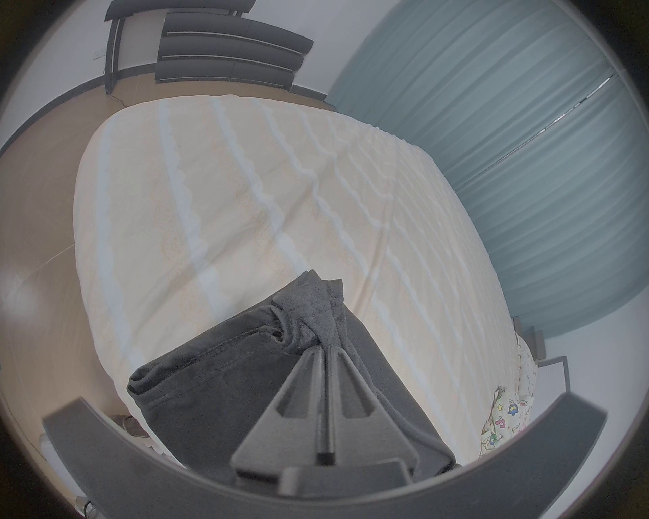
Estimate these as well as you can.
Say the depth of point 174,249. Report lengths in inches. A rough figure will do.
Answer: About 4 inches.
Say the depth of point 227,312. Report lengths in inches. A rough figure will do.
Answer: About 5 inches.
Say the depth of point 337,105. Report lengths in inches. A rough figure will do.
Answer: About 63 inches.
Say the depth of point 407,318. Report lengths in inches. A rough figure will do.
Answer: About 9 inches.
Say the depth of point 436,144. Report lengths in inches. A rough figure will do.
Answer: About 44 inches.
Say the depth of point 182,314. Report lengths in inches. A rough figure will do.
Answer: About 4 inches.
